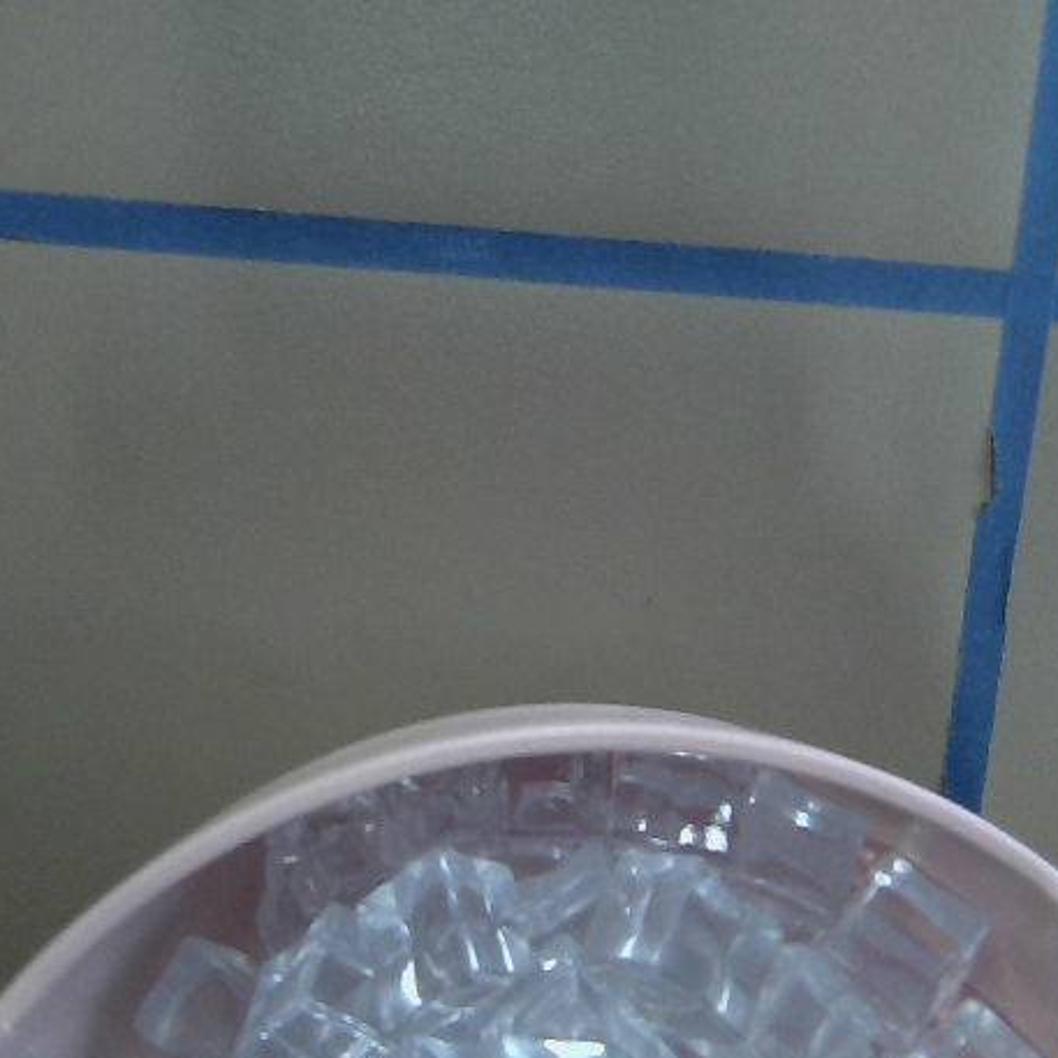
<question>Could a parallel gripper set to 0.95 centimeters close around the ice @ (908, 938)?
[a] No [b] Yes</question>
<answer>a</answer>
